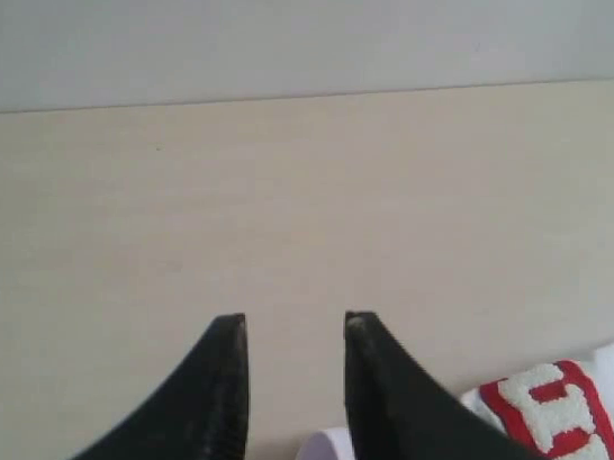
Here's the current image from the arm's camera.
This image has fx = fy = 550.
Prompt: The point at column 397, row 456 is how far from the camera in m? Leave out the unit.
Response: 0.073

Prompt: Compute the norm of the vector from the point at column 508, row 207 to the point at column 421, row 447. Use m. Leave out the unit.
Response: 0.424

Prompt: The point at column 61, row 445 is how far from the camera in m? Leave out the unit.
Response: 0.306

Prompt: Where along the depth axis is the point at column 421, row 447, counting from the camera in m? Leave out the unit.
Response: 0.070

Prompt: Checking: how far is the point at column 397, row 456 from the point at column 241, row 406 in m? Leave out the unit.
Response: 0.041

